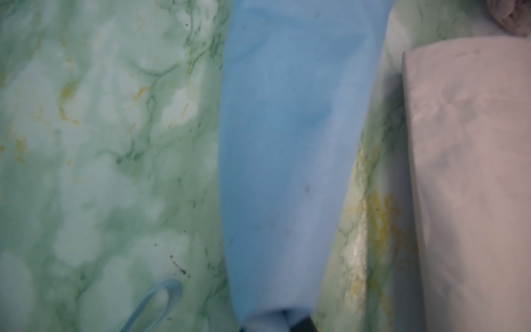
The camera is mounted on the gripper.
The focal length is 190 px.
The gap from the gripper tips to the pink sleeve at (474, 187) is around 8.7 centimeters.
